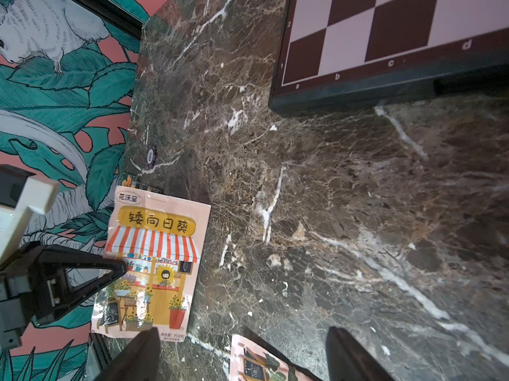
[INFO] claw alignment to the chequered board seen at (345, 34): 71 mm to the right, 118 mm up
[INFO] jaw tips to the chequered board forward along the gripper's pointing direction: 126 mm
